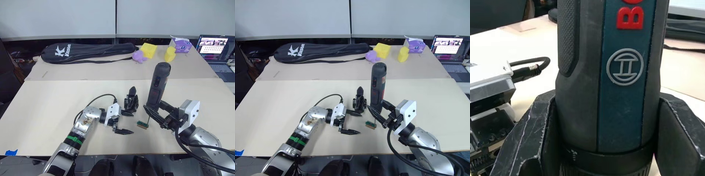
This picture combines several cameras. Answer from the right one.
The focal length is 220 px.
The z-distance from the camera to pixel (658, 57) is 6.8 cm.
